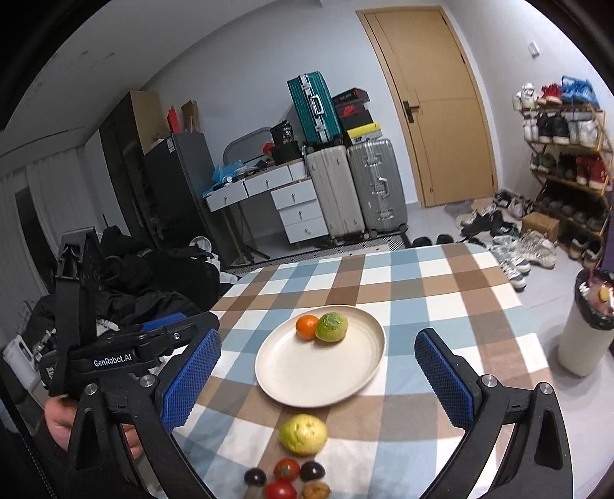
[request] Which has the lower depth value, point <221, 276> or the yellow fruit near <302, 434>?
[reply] yellow fruit near <302, 434>
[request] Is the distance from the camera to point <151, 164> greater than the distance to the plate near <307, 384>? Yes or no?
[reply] yes
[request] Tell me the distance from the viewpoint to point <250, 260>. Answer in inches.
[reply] 97.9
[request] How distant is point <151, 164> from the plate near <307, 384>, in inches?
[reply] 105.7
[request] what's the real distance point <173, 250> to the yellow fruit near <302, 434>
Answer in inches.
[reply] 43.0
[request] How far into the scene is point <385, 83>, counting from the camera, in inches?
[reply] 71.9
